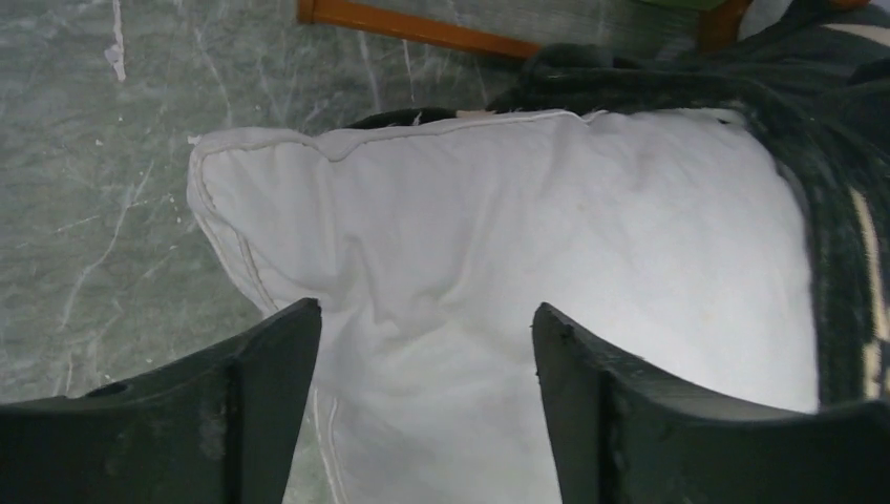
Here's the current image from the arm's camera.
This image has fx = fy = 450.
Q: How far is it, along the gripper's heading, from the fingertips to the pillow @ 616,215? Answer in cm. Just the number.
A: 6.7
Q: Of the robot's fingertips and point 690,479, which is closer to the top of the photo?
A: the robot's fingertips
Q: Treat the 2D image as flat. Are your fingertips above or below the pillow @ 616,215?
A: below
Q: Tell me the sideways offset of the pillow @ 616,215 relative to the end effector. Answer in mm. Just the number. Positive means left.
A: -86
